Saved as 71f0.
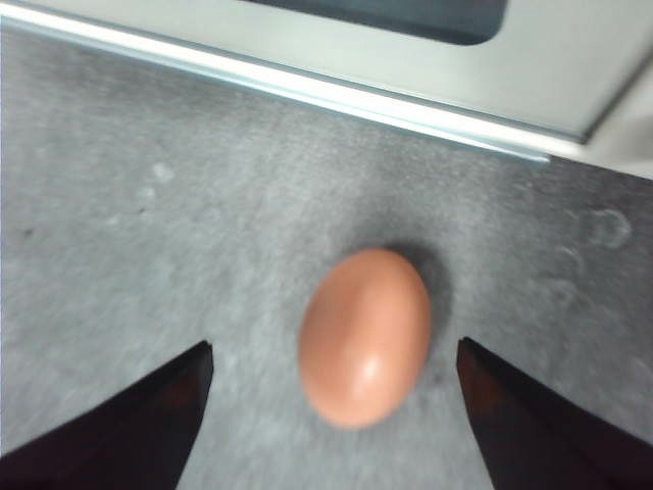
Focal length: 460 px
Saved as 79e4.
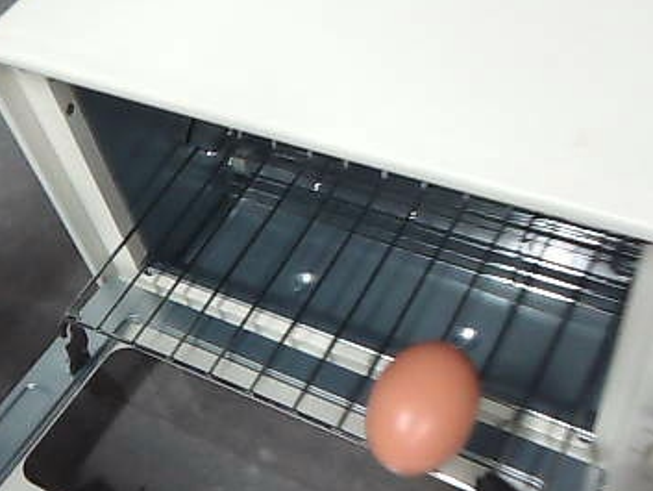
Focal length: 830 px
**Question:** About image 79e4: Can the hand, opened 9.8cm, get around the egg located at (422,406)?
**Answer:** Yes

